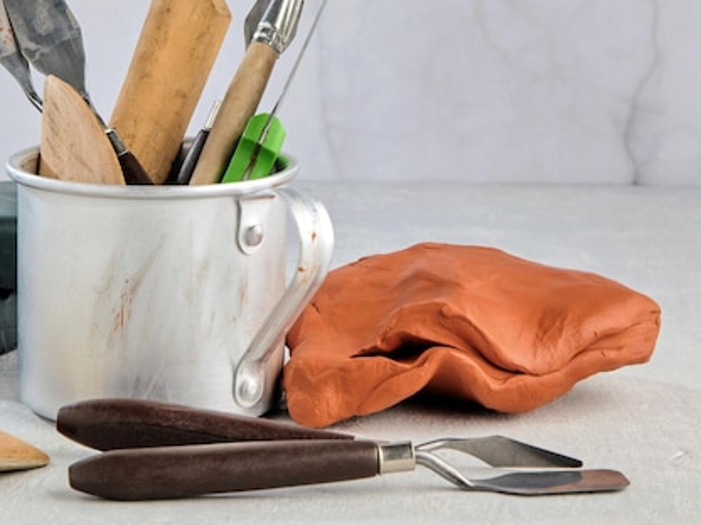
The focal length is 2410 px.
range the metal mug at (159,286) to the spot at pixel (107,258) ... 2.1 cm.
measured depth of the spot at pixel (107,258) ... 86.3 cm.
the metal mug depth (from camera) ... 86.2 cm.
